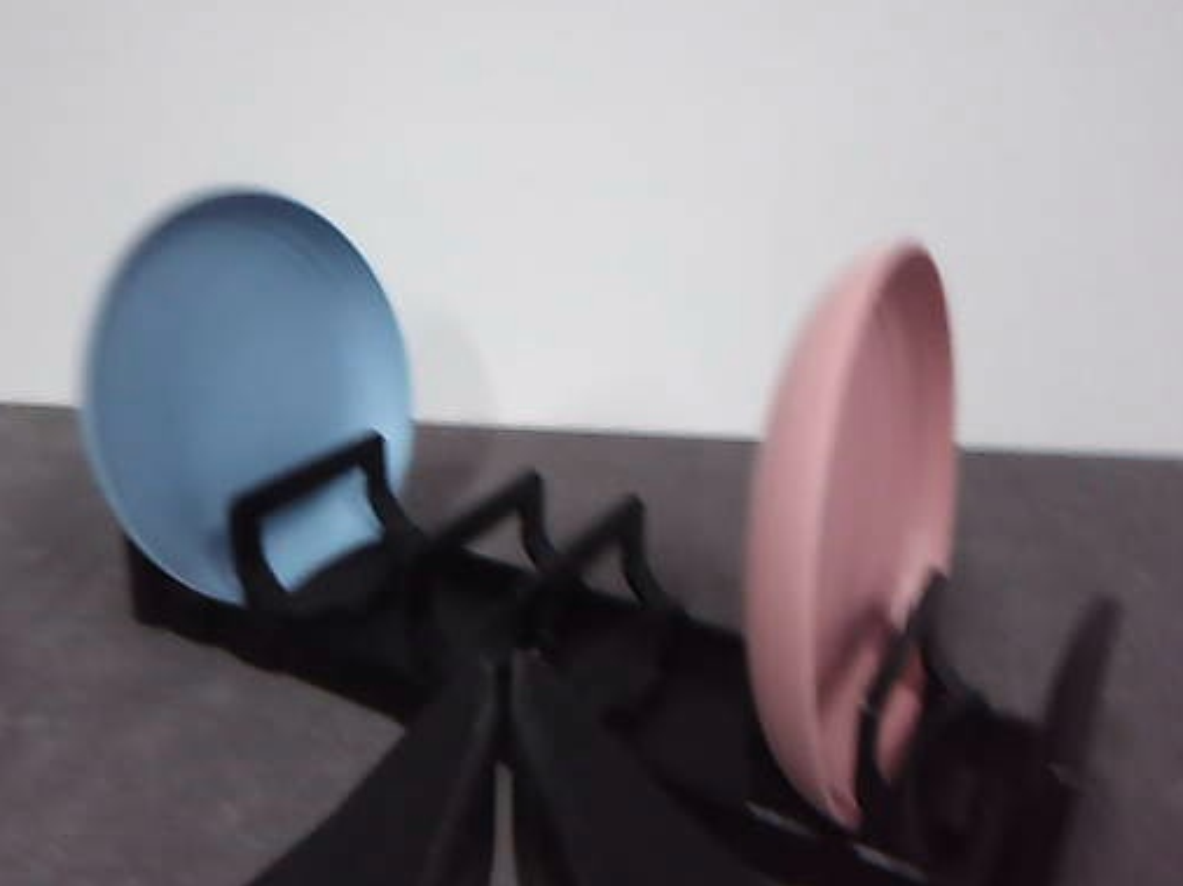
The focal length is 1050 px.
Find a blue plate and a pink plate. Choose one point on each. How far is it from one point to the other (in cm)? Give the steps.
Blue plate: at (248, 349), depth ≈ 52.8 cm
Pink plate: at (856, 471), depth ≈ 40.1 cm
Offset in the image plane ≈ 26.7 cm
Depth offset = 52.8 − 40.1 = 12.7 cm
Straight-line distance = √(offset in the image plane² + depth offset²) = √(26.7² + 12.7²) = 29.6 cm
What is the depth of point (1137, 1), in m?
0.615
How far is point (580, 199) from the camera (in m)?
0.702
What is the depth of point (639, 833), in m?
0.084
